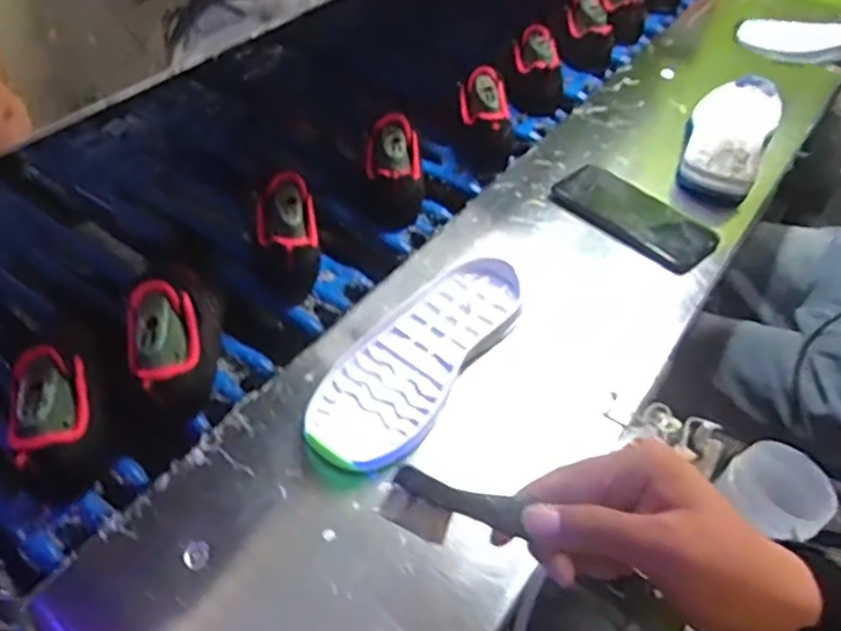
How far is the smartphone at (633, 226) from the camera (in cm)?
68.9
